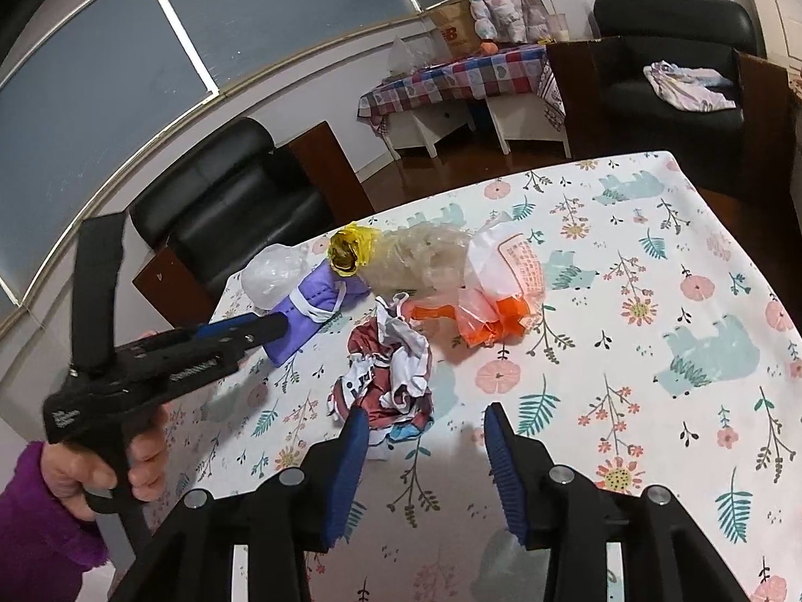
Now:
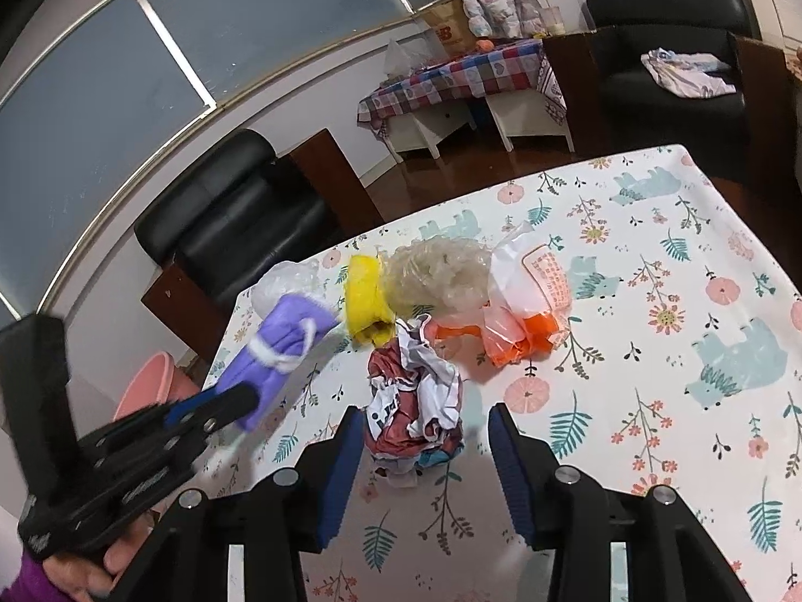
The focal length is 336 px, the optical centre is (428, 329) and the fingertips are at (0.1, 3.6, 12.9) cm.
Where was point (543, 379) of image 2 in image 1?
[515, 362]
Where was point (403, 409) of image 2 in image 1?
[378, 383]
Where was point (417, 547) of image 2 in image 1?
[385, 519]
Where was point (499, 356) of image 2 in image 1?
[471, 334]
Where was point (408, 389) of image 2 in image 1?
[383, 365]
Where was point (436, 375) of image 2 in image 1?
[408, 347]
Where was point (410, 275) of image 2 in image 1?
[393, 257]
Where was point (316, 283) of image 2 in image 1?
[305, 266]
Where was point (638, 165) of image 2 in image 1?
[624, 168]
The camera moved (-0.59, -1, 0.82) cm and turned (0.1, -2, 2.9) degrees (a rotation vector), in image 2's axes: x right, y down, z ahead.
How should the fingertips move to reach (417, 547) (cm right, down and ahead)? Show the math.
Same point in image 1: (385, 519)
Lens distortion: too large to triangulate
Depth ~ 13.0 cm
Right of the camera ~ -0.5 cm
Down from the camera ~ 10.0 cm
Offset = (right, down, depth) - fingertips = (-0.5, 10.0, 13.0) - (0.1, 3.6, 12.9) = (-0.6, 6.4, 0.1) cm
Between the fingers? no
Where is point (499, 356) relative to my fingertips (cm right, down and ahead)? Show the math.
Same point in image 1: (471, 334)
Lens distortion: small
With the camera's turn undone = (471, 334) rotated by (-0.1, 2, -2.9) degrees = (483, 332)
Disparity in y = 332 - 356 = -24 px
Pixels from centre = 332 - 329 = 3 px
Depth = (focal length * move down - pixels from centre * move ahead) / disparity = (336 * (-1) - 3 * 0.82) / (-24) = (-336 - 2.46) / (-24) = -338.46 / (-24) = 14.1 cm
Right of the camera = (x - centre x) * depth / focal length = (499 - 428) * 14.1 / 336 = 3.0 cm
Down from the camera = (y - centre y) * depth / focal length = (356 - 329) * 14.1 / 336 = 1.1 cm
Offset = (right, down, depth) - fingertips = (3.0, 1.1, 14.1) - (0.1, 3.6, 12.9) = (2.9, -2.5, 1.2) cm
Between the fingers? no
